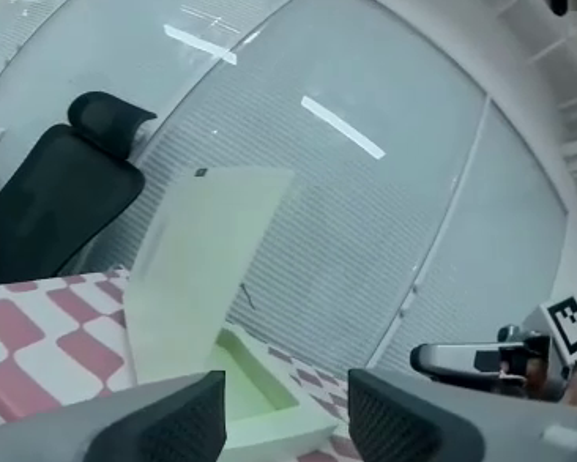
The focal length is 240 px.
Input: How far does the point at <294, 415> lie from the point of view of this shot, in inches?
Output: The distance between the lens and the point at <294, 415> is 10.5 in.
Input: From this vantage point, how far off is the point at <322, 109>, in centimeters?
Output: In camera coordinates, the point at <322, 109> has a depth of 85.2 cm.
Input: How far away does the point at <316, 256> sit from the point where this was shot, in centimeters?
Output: Measured from the camera, the point at <316, 256> is 79.7 cm away.
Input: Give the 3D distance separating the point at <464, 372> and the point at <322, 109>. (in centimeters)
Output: distance from the point at <464, 372> to the point at <322, 109> is roughly 90.5 cm
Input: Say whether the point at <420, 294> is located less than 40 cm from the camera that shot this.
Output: No.
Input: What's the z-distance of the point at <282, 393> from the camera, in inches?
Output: In this image, the depth of the point at <282, 393> is roughly 13.2 in.
